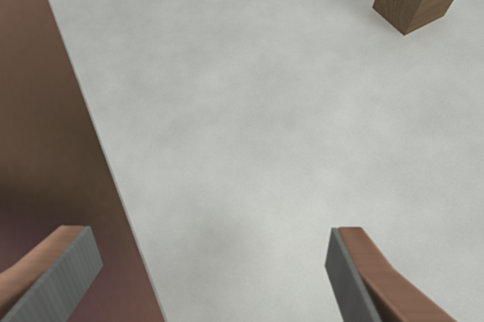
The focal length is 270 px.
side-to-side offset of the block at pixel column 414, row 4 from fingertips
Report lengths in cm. 11.8 right
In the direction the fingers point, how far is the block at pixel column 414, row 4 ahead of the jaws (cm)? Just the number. 13.1
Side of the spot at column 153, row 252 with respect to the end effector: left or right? left
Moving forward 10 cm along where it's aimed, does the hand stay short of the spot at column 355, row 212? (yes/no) no
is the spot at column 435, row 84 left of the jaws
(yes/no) no
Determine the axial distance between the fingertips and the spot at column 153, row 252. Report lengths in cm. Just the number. 3.8
